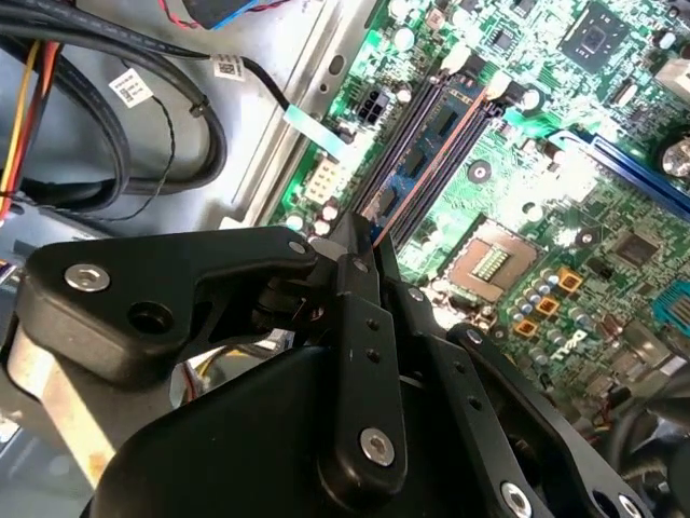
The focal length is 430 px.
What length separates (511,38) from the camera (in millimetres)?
183

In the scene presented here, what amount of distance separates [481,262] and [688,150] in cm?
11.0

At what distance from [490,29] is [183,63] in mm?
136

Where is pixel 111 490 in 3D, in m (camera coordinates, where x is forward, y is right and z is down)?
(0.050, -0.027, 0.027)

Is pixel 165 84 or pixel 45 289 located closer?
pixel 45 289

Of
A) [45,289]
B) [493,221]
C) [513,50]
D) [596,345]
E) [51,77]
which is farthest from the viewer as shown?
[596,345]

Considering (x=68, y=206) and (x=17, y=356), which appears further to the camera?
(x=68, y=206)

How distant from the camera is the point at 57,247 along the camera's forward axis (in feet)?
0.231

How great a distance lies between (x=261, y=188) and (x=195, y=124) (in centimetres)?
4.5

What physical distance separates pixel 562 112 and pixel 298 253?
160 millimetres

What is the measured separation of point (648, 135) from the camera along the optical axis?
0.205 m

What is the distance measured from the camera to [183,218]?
0.771ft

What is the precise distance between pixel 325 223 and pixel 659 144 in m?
0.169

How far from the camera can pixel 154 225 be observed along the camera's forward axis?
236 millimetres

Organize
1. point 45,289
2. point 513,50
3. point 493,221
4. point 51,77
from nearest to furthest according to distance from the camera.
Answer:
1. point 45,289
2. point 51,77
3. point 513,50
4. point 493,221

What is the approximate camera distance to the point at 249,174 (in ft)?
0.735

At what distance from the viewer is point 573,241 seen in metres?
0.232

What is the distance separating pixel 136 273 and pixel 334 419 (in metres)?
0.043

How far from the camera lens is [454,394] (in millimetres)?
82

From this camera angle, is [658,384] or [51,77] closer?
[51,77]

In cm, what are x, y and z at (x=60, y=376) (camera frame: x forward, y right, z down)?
(6.4, -4.3, 1.8)

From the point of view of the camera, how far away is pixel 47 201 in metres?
0.193

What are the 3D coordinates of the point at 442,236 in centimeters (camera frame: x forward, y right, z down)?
(22.9, 5.3, -1.1)
